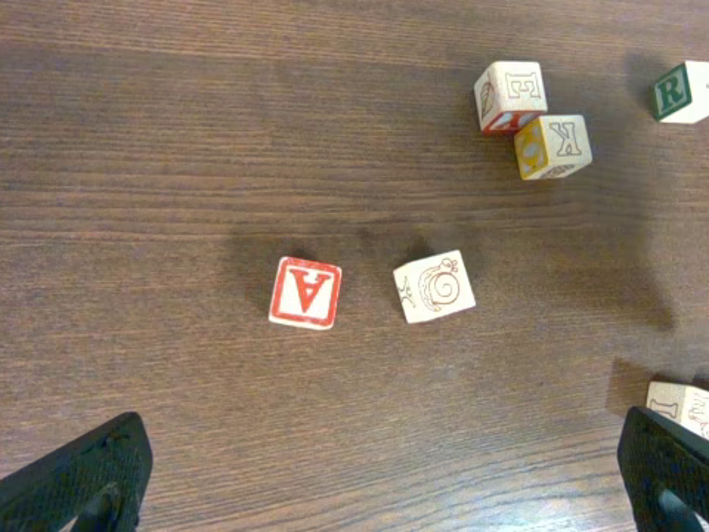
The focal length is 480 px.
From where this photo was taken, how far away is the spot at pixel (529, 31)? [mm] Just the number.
316
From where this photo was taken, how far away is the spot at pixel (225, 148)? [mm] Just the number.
265
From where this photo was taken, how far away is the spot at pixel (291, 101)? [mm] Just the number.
276
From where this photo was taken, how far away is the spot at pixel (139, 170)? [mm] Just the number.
255
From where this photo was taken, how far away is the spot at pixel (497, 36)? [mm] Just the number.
310
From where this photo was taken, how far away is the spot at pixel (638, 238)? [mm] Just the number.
306
